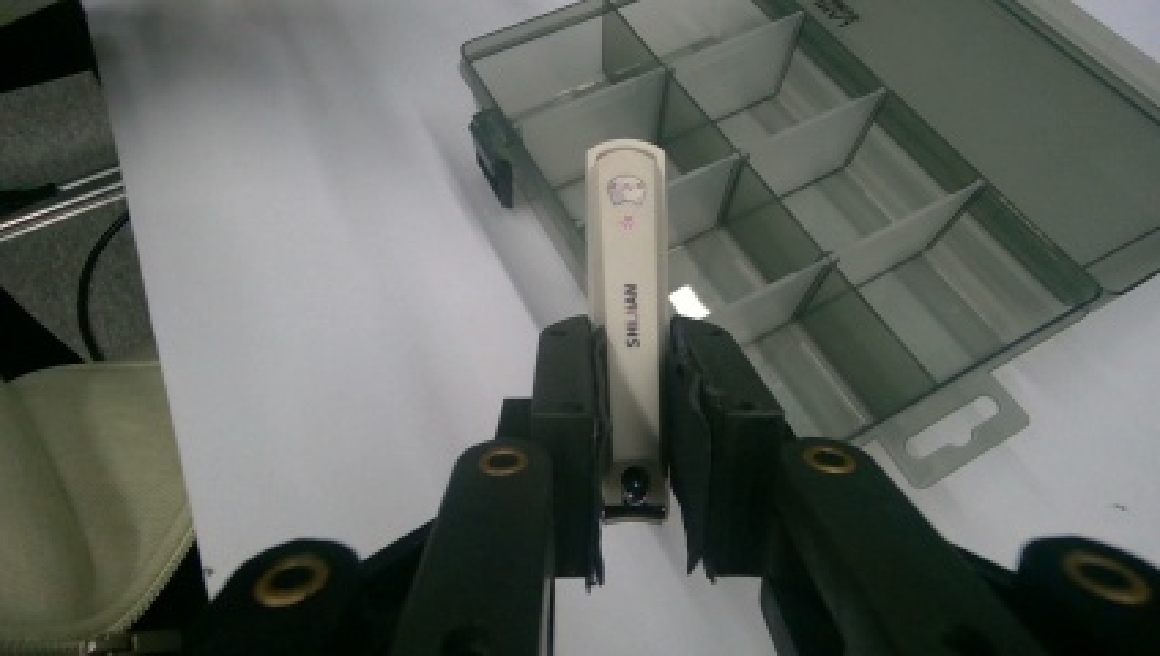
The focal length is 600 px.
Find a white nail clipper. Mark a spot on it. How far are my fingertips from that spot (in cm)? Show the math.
Where the fingertips would meet: pixel (625, 373), depth ≈ 11.2 cm
White nail clipper: pixel (625, 162), depth ≈ 9.3 cm
Ahead = object depth − fingertip depth = 9.3 − 11.2 = -1.9 cm
Right of the fingertips ≈ -0.2 cm
Down from the fingertips ≈ -3.4 cm
Straight-line distance = √(ahead² + right² + down²) = √((-1.9)² + (-0.2)² + (-3.4)²) = 3.9 cm
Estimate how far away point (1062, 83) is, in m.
0.27
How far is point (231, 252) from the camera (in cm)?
23.9
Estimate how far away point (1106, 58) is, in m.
0.27
